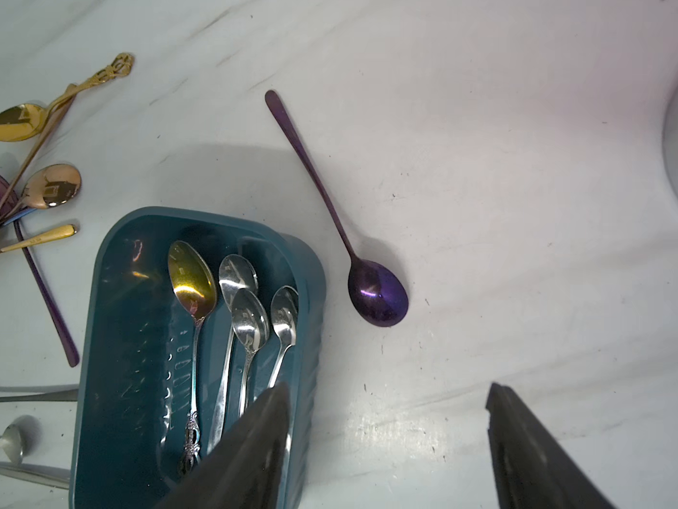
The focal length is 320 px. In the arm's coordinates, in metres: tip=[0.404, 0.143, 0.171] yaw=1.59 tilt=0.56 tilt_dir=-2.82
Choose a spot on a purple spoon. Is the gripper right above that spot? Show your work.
Purple spoon: at (377, 293)
Going straight down, the gripper lands at: (426, 305)
Gap right in the image: about -0.035 m
Gap up in the image: about 0.010 m
Image right, in the arm's axes = (cos(yaw), sin(yaw)) = (cos(1.59), sin(1.59)) = (-0.019, 1.000)
Image up, in the arm's axes = (-sin(yaw), cos(yaw)) = (-1.000, -0.019)
Move = gap right * image right + gap up * image up = -0.035 * (-0.019, 1.000) + 0.010 * (-1.000, -0.019) = (-0.009, -0.035) m
Target = tip + move = (0.404, 0.143) + (-0.009, -0.035) = (0.395, 0.108) m
Length of the move = sqrt((-0.009)^2 + (-0.035)^2) = 0.036 m
Lined up (within 0.02 m)? 0.036 >= 0.02, so no
